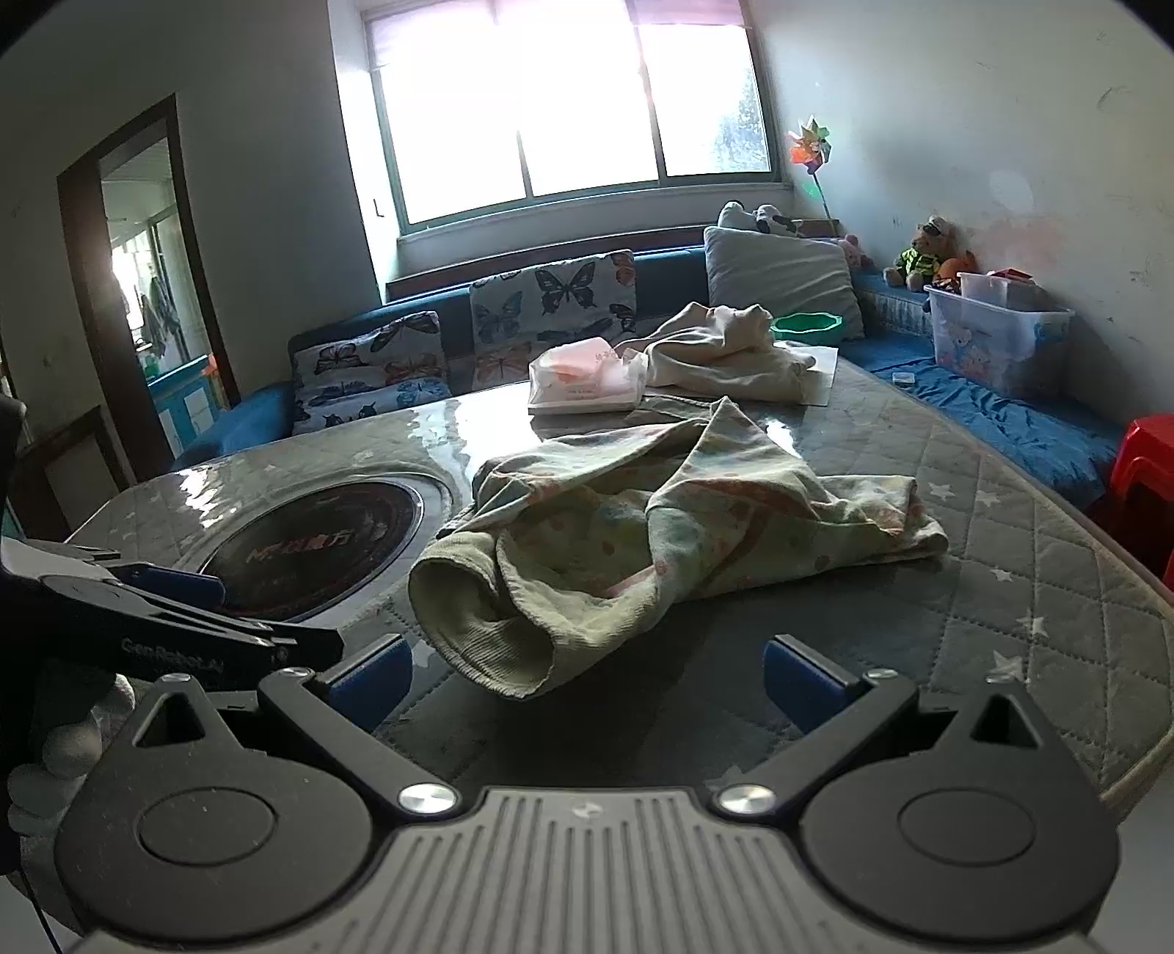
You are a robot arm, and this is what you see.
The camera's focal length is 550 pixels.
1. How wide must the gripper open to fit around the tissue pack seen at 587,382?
About 79 mm.
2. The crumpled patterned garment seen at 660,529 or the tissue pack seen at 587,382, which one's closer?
The crumpled patterned garment.
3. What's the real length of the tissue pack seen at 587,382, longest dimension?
About 129 mm.
